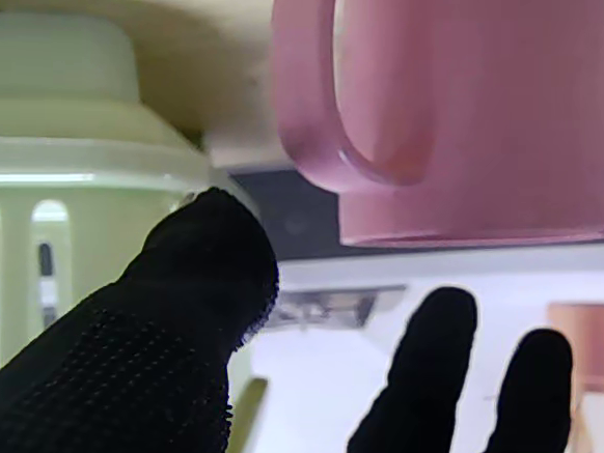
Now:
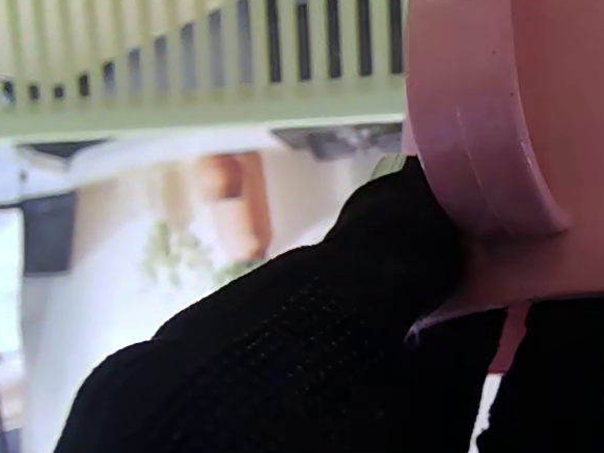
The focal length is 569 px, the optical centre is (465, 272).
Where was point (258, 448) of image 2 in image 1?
on the gripper
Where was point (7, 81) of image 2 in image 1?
out of view
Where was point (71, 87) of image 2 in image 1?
out of view
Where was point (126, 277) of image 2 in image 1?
out of view
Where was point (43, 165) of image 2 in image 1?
out of view
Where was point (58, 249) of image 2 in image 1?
out of view
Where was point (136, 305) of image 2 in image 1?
out of view
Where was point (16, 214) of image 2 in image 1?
out of view
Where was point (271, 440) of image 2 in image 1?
on the gripper
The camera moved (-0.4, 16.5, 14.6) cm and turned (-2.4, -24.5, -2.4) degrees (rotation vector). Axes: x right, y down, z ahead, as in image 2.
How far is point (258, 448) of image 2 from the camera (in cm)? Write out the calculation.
Same point in image 1: it moves with the camera, so can't triangulate
Depth ≈ 6.1 cm
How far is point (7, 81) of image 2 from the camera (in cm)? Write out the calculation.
Same point in image 1: out of view, so can't triangulate
Depth ≈ 39.2 cm
